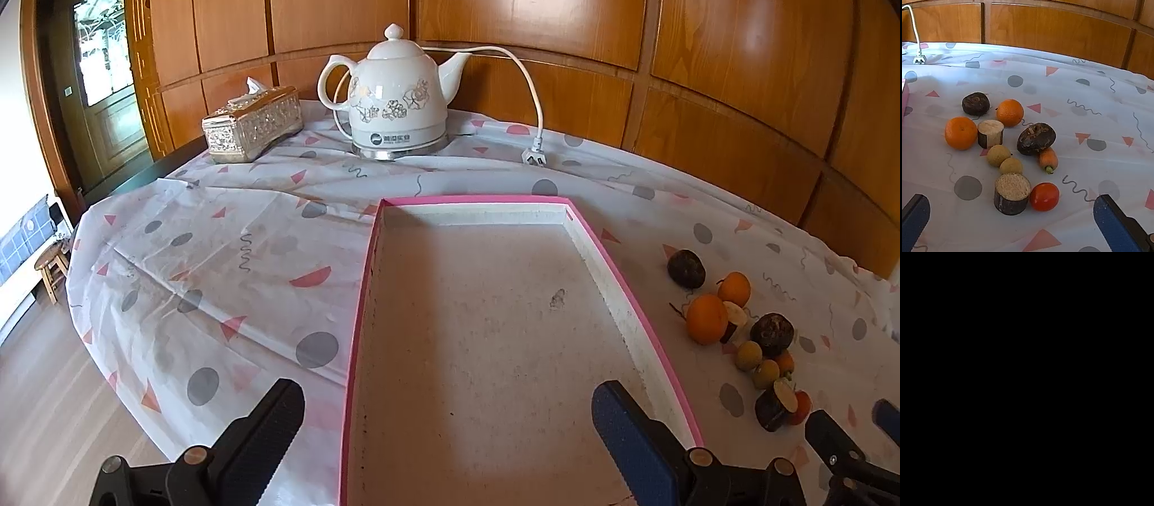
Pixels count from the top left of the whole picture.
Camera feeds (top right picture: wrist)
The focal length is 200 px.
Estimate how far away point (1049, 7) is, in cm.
39.9
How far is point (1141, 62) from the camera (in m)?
0.426
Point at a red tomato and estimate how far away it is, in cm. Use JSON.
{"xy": [1044, 196], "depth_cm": 17.9}
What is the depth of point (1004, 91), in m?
0.362
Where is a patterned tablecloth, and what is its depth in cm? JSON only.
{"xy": [1112, 169], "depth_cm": 23.6}
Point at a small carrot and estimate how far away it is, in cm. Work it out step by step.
Location: (1048, 160)
Edge pixels: (1040, 152), (1056, 168)
Size in the image = √((1056 - 1040)² + (168 - 152)²) = 23 px
Physical size ≈ 2.6 cm
Depth = focal length · physical size / size in the image = 200 · 2.6 / 23 = 22.6 cm
